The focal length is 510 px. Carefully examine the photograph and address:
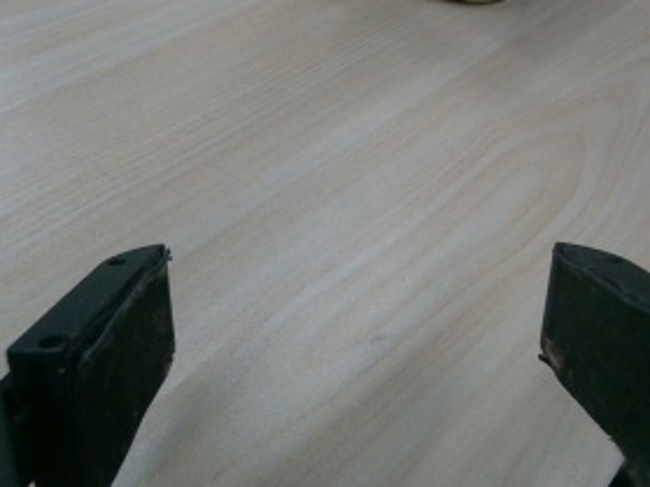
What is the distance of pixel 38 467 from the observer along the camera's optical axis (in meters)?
0.064

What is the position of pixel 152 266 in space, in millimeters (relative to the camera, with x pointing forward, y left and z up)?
(85, 29, -4)

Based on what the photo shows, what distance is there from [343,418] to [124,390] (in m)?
0.058

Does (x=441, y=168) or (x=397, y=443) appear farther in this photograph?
(x=441, y=168)

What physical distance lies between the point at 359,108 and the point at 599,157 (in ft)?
0.281

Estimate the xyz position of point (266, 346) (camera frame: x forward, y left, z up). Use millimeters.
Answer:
(125, 14, -25)

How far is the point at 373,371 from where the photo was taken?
0.409 ft

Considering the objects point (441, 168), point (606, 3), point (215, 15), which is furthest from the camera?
point (606, 3)

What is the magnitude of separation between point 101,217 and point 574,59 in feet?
0.628

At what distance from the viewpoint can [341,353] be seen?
0.126 meters

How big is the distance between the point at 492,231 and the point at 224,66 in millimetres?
109

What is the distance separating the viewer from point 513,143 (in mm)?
175

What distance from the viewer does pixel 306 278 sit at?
0.449 feet

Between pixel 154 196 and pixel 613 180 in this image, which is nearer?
pixel 154 196

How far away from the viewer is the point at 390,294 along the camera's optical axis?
0.449 ft

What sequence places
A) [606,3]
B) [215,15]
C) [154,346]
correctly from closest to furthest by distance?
[154,346]
[215,15]
[606,3]

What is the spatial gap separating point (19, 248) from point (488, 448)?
0.128 m

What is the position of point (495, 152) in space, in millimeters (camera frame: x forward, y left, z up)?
(172, -58, 31)

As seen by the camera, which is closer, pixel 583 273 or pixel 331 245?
pixel 583 273

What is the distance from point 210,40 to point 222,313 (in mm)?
113

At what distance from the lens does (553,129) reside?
0.182 m

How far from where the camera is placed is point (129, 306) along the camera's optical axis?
0.076 metres

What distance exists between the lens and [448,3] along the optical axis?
22.1 cm
